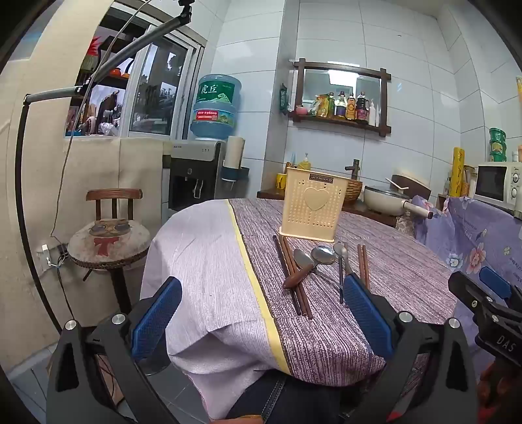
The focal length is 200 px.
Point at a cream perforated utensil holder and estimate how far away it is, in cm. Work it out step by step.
Location: (314, 196)
Edge pixels: (284, 201), (341, 209)
Size in the image = √((341 - 284)² + (209 - 201)²) = 58 px
True size ≈ 12.9 cm
Depth = focal length · true size / size in the image = 200 · 12.9 / 58 = 44.5 cm
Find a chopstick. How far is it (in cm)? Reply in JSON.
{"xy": [276, 240], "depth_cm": 40.3}
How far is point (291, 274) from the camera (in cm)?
28.3
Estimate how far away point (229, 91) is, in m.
0.92
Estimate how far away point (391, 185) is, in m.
1.10
